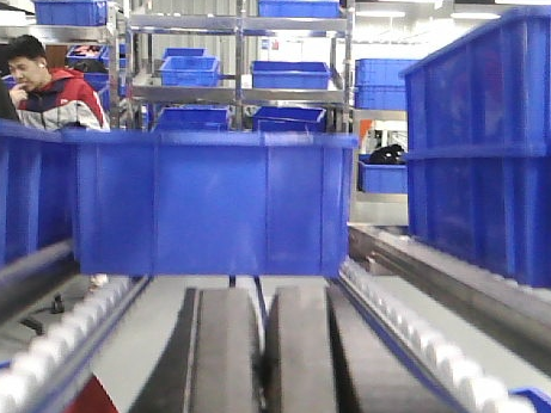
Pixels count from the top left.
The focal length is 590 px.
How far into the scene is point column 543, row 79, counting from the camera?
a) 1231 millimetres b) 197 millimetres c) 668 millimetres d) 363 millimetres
c
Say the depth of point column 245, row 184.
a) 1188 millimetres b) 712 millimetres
b
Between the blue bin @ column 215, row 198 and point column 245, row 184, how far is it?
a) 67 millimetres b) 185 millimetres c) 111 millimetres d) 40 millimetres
d
